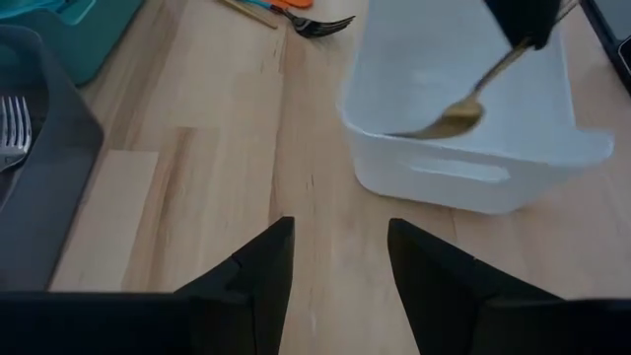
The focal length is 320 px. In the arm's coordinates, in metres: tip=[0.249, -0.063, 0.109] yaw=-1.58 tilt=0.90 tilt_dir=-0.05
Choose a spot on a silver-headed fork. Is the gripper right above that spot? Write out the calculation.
Silver-headed fork: pixel (16, 132)
Going straight down, the gripper lands at: (323, 304)
Gap right in the picture ≈ -0.246 m
Gap up in the picture ≈ 0.123 m
Picture right, in the arm's axes = (cos(yaw), sin(yaw)) = (cos(-1.58), sin(-1.58)) = (-0.009, -1.000)
Picture up, in the arm's axes = (-sin(yaw), cos(yaw)) = (1.000, -0.009)
Move = gap right · picture right + gap up · picture up = -0.246 · (-0.009, -1.000) + 0.123 · (1.000, -0.009) = (0.125, 0.245) m
New position = tip + move = (0.249, -0.063) + (0.125, 0.245) = (0.374, 0.182) m
Length of the move = √(0.125² + 0.245²) = 0.275 m
Lined up (within 0.02 m)? 0.275 ≥ 0.02, so no
